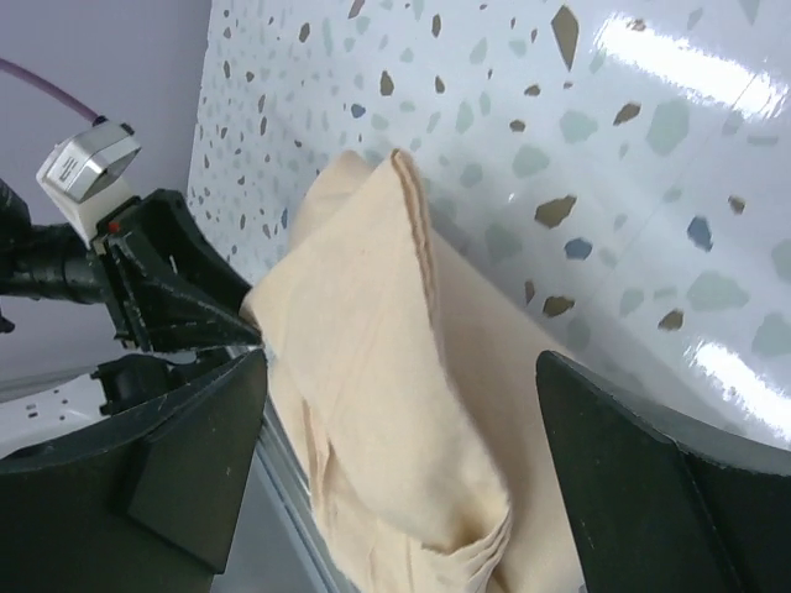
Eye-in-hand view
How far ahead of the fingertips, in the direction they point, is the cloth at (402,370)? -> Roughly 3.9 cm
